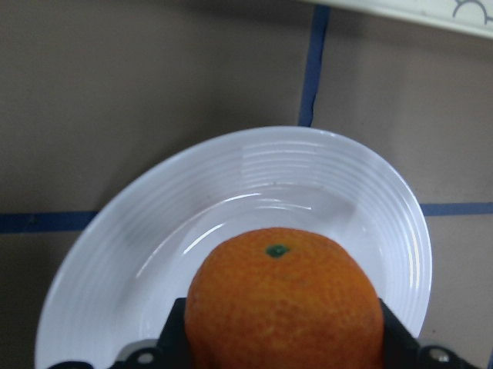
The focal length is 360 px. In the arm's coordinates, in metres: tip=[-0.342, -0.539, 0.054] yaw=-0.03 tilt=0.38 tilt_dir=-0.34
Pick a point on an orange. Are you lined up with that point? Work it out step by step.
Orange: at (280, 299)
Spot straight below the gripper: (232, 259)
Error right in the image ≈ -0.017 m, ignoring height (the point only appears right of the landing spot because of the viewpoint)
Error up in the image ≈ 0.034 m, ignoring height (the point only appears below the landing spot because of the viewpoint)
Image right, in the arm's axes = (cos(yaw), sin(yaw)) = (cos(-0.03), sin(-0.03)) = (1.000, -0.030)
Image up, in the arm's axes = (-sin(yaw), cos(yaw)) = (0.030, 1.000)
Move = error right × image right + error up × image up = -0.017 × (1.000, -0.030) + 0.034 × (0.030, 1.000) = (-0.016, 0.035) m
New position = tip + move = (-0.342, -0.539) + (-0.016, 0.035) = (-0.358, -0.504) m
Length of the move = √((-0.016)² + 0.035²) = 0.038 m
Lined up (within 0.02 m)? 0.038 ≥ 0.02, so no
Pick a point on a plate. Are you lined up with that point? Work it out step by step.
Plate: at (312, 180)
Spot straight below the gripper: (232, 259)
Error right in the image ≈ 0.037 m
Error up in the image ≈ 0.052 m
Image right, in the arm's axes = (cos(yaw), sin(yaw)) = (cos(-0.03), sin(-0.03)) = (1.000, -0.030)
Image up, in the arm's axes = (-sin(yaw), cos(yaw)) = (0.030, 1.000)
Move = error right × image right + error up × image up = 0.037 × (1.000, -0.030) + 0.052 × (0.030, 1.000) = (0.039, 0.051) m
New position = tip + move = (-0.342, -0.539) + (0.039, 0.051) = (-0.303, -0.488) m
Length of the move = √(0.039² + 0.051²) = 0.064 m
Lined up (within 0.02 m)? 0.064 ≥ 0.02, so no
